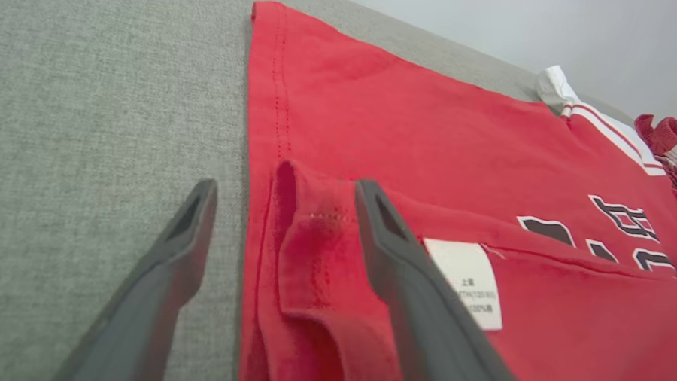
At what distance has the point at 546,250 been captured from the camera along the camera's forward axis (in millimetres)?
183

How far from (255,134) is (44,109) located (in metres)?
0.073

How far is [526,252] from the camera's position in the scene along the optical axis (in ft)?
0.571

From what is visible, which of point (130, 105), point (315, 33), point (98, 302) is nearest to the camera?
point (98, 302)

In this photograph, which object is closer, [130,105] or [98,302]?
[98,302]

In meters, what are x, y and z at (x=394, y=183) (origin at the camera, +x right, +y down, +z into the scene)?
(0.024, -0.004, 0.167)

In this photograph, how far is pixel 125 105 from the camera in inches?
4.70

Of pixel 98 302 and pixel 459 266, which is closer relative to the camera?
pixel 98 302

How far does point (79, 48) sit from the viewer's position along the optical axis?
4.78 inches

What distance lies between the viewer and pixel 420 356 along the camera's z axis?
0.069 m

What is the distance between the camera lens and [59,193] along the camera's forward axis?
3.72 inches

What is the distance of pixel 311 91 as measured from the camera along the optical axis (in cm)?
17.3

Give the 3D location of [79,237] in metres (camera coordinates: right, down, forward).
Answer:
(-0.071, 0.014, 0.092)

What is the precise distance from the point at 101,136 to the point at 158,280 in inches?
2.69

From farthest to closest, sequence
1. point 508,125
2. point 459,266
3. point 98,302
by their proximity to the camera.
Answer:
point 508,125 > point 459,266 > point 98,302

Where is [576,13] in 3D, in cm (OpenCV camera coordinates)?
(35.2, -26.3, 55.9)

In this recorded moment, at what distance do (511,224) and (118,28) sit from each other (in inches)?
7.60

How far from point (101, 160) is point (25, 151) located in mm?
21

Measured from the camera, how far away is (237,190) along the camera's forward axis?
126 millimetres

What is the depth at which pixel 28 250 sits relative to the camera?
8.4 centimetres

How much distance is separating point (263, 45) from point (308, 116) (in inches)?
1.75

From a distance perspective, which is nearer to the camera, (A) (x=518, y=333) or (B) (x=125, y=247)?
(B) (x=125, y=247)

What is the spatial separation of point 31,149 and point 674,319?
0.934 ft
